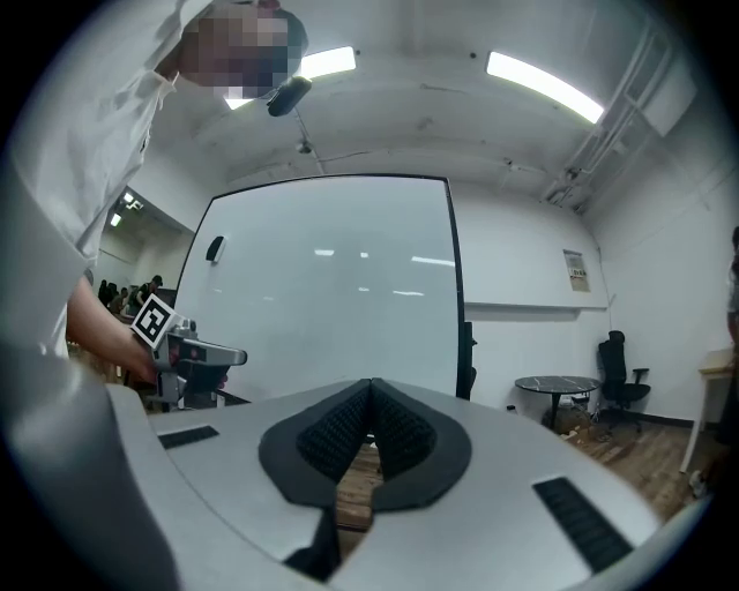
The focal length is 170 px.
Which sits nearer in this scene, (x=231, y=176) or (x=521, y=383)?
(x=521, y=383)

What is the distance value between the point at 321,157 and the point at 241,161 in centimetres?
132.2

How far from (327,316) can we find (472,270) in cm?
171.6

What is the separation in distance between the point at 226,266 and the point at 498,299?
2.212 metres

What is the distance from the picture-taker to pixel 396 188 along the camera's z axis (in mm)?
638

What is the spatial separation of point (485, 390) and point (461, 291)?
1.625 m

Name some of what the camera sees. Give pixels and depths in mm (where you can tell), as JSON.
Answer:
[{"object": "whiteboard", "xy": [336, 289], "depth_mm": 576}, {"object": "office chair", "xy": [619, 367]}, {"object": "round table", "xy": [558, 384]}]

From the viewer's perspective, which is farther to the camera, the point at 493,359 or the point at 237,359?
the point at 493,359

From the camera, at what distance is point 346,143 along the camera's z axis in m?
1.799

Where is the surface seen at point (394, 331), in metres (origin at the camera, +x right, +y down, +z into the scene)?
(0.072, 0.111, 0.510)

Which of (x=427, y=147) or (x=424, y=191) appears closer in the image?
(x=424, y=191)

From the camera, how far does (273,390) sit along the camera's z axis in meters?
0.518

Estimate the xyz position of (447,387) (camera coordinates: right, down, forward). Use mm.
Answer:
(222, 266, 441)

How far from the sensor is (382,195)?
0.638 metres

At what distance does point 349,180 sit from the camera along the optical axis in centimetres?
68.2

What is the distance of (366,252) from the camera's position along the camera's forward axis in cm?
58.8

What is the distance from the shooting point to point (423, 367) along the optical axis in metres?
0.470

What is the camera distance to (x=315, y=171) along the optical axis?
216.3 centimetres
